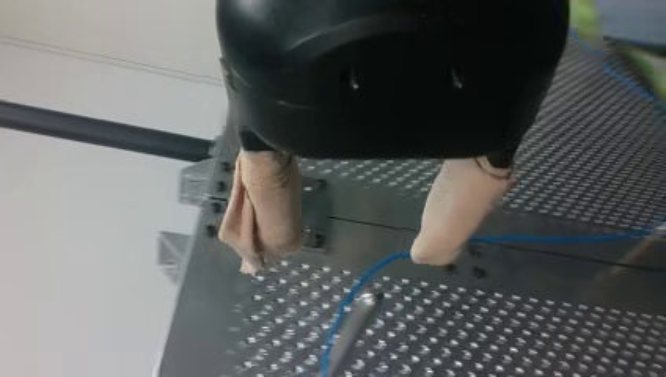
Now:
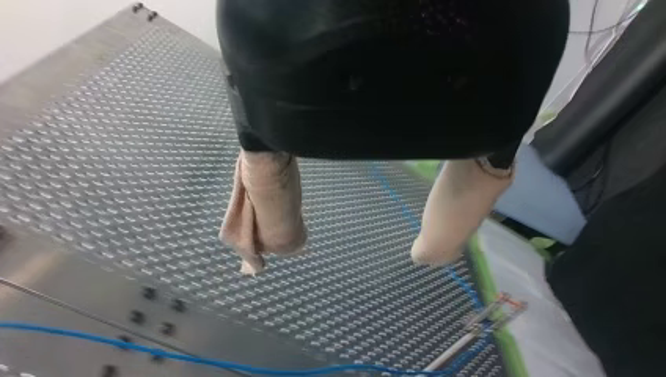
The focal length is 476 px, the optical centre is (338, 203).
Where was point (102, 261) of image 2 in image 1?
[392, 188]
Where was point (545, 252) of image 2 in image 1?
out of view
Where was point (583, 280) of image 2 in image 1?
out of view
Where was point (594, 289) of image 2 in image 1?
out of view
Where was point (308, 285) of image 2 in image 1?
[538, 168]
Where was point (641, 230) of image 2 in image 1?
out of view
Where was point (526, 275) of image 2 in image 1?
out of view
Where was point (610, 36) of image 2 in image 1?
out of view
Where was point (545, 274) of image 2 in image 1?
out of view
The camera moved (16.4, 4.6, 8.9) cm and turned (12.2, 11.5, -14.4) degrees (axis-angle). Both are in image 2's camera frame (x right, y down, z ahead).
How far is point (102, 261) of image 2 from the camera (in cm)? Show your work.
Match in image 1: (392, 188)
Lens distortion: small
Corrected for the turn = (392, 188) rotated by (-12.2, -11.5, 14.4) degrees = (286, 292)
Disparity in x = 286 - 102 = 184 px
Pixels from centre = 286 - 338 = -52 px
Depth = (focal length * move right - pixels from centre * move ahead) / disparity = (476 * 16.4 - (-52) * 8.9) / 184 = (7806.4 - (-462.8)) / 184 = 8269.2 / 184 = 44.9 cm
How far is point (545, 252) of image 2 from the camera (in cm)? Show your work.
Match in image 1: out of view, so can't triangulate
Depth by eye: about 127.8 cm
